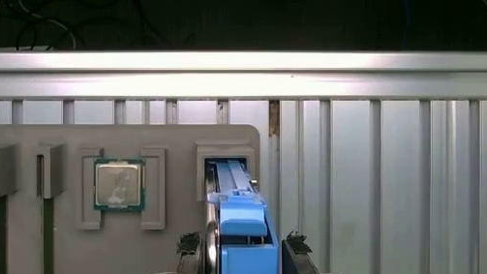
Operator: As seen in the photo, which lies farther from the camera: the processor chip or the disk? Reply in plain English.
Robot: the processor chip
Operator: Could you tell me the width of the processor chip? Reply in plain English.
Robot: Roughly 36 mm.
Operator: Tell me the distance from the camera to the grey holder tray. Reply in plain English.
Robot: Approximately 285 mm.
